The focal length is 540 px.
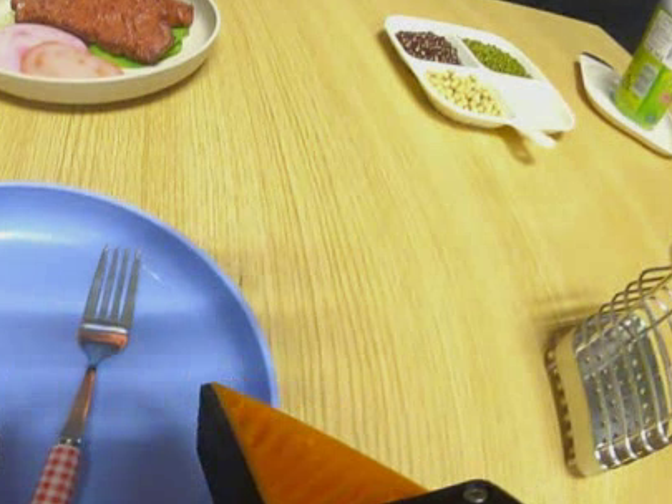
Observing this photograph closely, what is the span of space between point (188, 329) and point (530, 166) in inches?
11.47

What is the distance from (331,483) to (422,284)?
0.635 ft

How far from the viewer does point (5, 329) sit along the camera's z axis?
19.8 centimetres

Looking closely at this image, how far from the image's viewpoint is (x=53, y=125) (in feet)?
0.956

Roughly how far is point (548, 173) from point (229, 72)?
0.259m

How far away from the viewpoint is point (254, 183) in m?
0.309

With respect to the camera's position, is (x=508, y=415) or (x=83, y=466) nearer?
(x=83, y=466)

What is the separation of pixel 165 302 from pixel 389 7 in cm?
45.4

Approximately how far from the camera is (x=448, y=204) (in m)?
0.341

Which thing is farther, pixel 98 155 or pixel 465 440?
pixel 98 155

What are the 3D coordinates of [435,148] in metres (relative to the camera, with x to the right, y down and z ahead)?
(0.073, -0.078, 0.375)

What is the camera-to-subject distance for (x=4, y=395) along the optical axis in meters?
0.182

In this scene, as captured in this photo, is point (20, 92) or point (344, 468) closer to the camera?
point (344, 468)

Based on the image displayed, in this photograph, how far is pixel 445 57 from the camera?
44.4 cm

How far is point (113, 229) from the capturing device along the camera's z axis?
0.774 ft

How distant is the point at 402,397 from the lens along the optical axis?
0.819 feet

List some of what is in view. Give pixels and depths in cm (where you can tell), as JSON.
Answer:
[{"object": "red-checked-handled metal fork", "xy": [68, 438], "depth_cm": 17.2}, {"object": "wire cutlery holder", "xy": [657, 355]}, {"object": "round blue plate", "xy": [185, 339], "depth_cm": 22.2}, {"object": "round wooden table", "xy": [384, 222], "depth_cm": 31.6}]

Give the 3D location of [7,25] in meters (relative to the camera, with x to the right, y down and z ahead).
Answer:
(-0.239, -0.200, 0.323)
